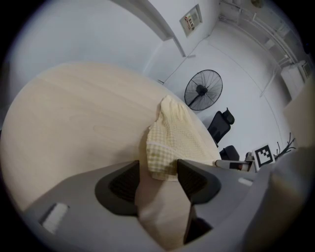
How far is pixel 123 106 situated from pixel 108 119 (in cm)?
5.9

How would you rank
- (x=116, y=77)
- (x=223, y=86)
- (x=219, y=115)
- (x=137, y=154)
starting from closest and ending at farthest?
(x=137, y=154) → (x=116, y=77) → (x=219, y=115) → (x=223, y=86)

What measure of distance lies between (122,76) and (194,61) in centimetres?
173.4

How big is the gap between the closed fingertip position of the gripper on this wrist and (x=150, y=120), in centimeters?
10.8

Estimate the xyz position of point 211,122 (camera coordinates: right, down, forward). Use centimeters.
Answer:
(81.8, -2.5, 99.3)

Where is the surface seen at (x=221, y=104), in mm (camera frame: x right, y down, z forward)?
(1317, -402, 1227)

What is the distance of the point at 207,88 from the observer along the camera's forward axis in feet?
3.490

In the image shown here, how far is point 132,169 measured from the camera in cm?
6.9

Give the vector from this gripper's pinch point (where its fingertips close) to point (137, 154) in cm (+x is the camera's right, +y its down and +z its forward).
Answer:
(-4.3, -0.6, 0.2)

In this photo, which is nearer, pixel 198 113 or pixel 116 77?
pixel 116 77

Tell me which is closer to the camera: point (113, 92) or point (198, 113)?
point (113, 92)

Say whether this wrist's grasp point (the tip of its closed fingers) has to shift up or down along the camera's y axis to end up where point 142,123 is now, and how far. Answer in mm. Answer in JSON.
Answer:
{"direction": "up", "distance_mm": 55}

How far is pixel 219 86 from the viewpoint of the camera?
97.8 cm

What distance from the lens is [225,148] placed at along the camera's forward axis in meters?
1.026

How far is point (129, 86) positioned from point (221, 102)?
1741 mm

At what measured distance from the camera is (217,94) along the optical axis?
3.603ft

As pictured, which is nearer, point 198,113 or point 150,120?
point 150,120

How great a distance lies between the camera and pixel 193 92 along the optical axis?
1.123 m

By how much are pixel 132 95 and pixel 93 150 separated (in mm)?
205

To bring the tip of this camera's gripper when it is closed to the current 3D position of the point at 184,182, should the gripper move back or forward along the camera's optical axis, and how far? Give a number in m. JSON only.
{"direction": "back", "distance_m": 0.039}

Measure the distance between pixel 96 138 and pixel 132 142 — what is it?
2.31 inches

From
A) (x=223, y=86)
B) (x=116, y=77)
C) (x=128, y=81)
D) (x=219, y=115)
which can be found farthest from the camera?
(x=223, y=86)

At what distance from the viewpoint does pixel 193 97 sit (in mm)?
1229

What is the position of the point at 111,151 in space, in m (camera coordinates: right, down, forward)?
(-0.066, 0.039, 0.090)

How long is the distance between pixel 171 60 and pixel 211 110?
4.268ft

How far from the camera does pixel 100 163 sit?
7.0cm

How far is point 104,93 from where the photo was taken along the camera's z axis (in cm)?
15.8
